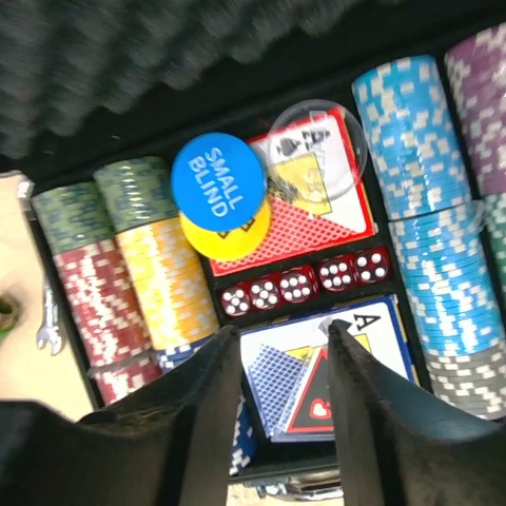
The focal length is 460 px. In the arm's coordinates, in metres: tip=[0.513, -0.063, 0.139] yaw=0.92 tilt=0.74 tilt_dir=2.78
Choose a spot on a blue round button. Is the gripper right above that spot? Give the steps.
Blue round button: pixel (218, 178)
Spot straight below the gripper: (330, 290)
Gap right in the picture: about -0.054 m
Gap up in the picture: about 0.058 m
Picture right, in the arm's axes = (cos(yaw), sin(yaw)) = (cos(0.92), sin(0.92)) = (0.606, 0.796)
Picture up, in the arm's axes = (-sin(yaw), cos(yaw)) = (-0.796, 0.606)
Move = gap right * picture right + gap up * picture up = -0.054 * (0.606, 0.796) + 0.058 * (-0.796, 0.606) = (-0.079, -0.008) m
Goal = tip + move = (0.513, -0.063) + (-0.079, -0.008) = (0.434, -0.071) m
Length of the move = sqrt((-0.079)^2 + (-0.008)^2) = 0.079 m
Lined up (within 0.02 m)? 0.079 >= 0.02, so no
